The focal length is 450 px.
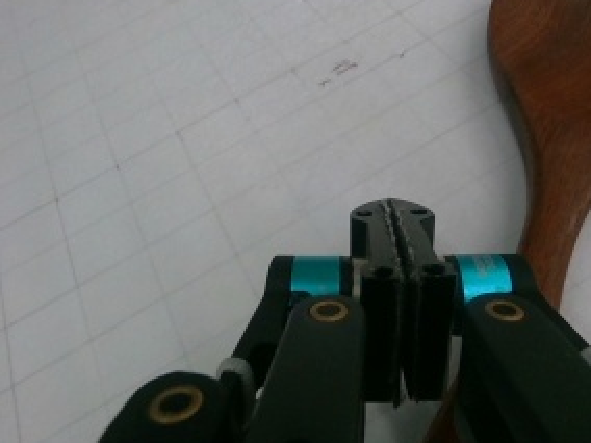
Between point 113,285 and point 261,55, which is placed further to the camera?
point 261,55

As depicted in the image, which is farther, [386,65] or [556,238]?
[386,65]

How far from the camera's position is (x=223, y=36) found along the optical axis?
0.189m

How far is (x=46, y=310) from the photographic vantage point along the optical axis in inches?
5.68

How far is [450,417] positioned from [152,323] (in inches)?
3.39

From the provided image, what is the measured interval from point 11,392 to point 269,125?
109 mm

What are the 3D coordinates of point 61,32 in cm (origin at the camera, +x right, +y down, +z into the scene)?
(-10.8, -8.8, 22.2)

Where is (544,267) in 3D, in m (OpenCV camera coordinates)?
(0.052, 0.010, 0.090)

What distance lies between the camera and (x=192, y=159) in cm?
15.9

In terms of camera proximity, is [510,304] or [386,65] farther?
[386,65]

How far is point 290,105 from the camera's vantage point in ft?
0.525

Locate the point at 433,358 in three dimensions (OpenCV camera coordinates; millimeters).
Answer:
(22, 22, 71)

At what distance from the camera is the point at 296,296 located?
0.249ft

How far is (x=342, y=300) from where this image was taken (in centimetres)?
6.7

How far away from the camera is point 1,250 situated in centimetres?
16.2

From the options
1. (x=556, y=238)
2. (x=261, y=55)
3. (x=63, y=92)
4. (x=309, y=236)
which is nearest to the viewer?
(x=556, y=238)

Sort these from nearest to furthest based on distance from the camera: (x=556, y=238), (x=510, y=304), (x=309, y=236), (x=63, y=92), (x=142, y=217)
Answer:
(x=510, y=304) < (x=556, y=238) < (x=309, y=236) < (x=142, y=217) < (x=63, y=92)

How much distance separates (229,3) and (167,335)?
14.6 cm

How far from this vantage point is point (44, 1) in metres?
0.241

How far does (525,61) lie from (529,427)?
12.1 centimetres

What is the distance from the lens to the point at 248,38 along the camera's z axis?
0.606 feet

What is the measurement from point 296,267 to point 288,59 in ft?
0.380

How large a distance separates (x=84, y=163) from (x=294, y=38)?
92 millimetres
